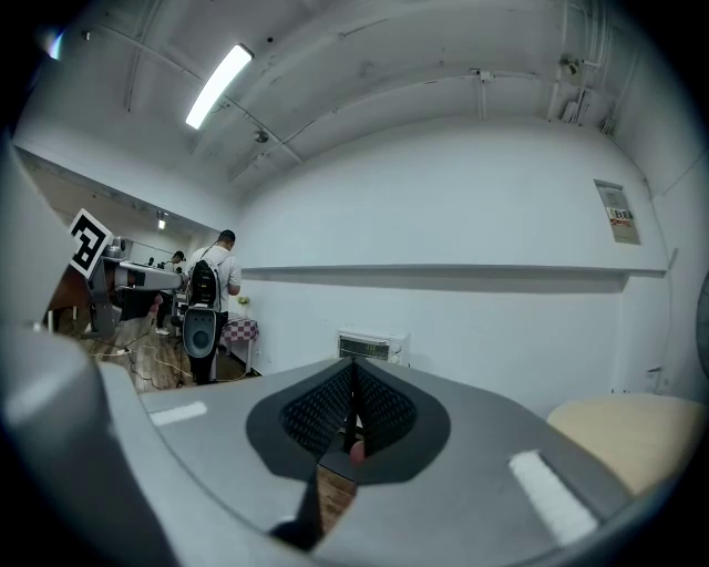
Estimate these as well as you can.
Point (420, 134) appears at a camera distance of 1.28 m.
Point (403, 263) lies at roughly 1.15 m from the camera.
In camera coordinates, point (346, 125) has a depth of 1.51 m.
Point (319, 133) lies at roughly 1.64 m from the camera.
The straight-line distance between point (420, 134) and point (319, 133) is 1.18 m.
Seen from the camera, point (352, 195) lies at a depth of 1.50 m.
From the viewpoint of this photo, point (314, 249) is 1.60 m away.
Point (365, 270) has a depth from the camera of 1.46 m.
